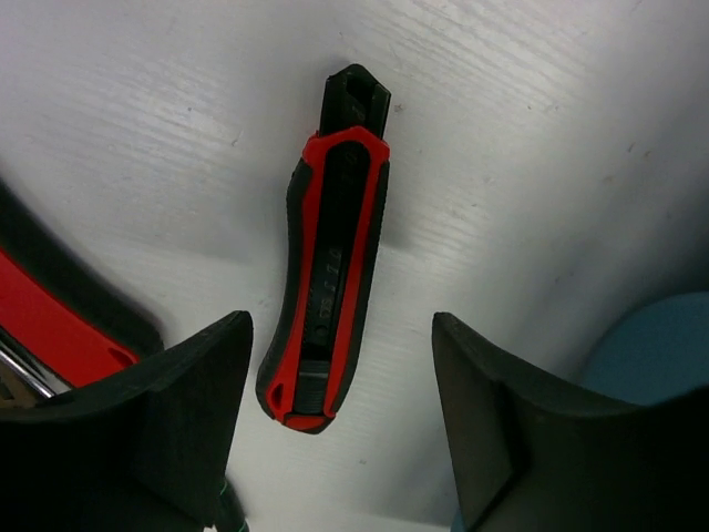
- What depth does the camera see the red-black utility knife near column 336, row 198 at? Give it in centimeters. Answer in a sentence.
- In this image, the depth of the red-black utility knife near column 336, row 198 is roughly 14.0 cm.
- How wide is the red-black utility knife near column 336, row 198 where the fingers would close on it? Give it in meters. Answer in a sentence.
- Measured across, the red-black utility knife near column 336, row 198 comes to 0.030 m.
